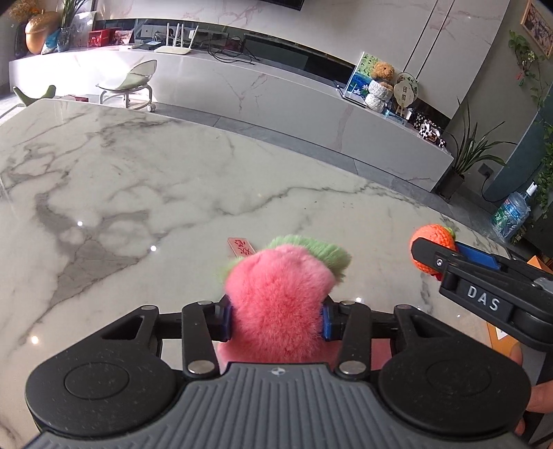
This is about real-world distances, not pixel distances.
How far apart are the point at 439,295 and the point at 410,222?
133mm

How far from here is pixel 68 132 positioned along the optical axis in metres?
0.28

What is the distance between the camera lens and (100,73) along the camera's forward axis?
106.5cm

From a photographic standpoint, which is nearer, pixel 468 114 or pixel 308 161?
pixel 308 161

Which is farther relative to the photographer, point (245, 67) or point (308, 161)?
point (245, 67)

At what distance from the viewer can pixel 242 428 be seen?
0.04 meters

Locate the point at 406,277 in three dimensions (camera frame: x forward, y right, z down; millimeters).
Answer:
(282, 155, 57)

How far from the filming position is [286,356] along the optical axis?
10.7 cm

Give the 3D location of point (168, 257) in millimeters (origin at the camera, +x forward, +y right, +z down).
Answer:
(208, -94, 23)

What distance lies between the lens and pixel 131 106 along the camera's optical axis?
1.08 m

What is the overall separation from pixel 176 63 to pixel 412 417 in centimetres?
151.7

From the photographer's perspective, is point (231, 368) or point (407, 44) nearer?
point (231, 368)

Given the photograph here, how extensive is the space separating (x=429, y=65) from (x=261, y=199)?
1.64 metres

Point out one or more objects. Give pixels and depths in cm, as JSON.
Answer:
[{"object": "marble table", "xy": [138, 193], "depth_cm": 24.4}, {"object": "orange fruit", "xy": [433, 232], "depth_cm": 18.8}, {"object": "pink tag", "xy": [242, 247], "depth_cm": 24.1}, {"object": "fluffy pink peach plush", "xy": [277, 301], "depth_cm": 11.6}]

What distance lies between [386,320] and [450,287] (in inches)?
2.43

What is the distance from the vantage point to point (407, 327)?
0.08m

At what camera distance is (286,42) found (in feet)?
4.02

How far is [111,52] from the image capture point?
98.6 centimetres
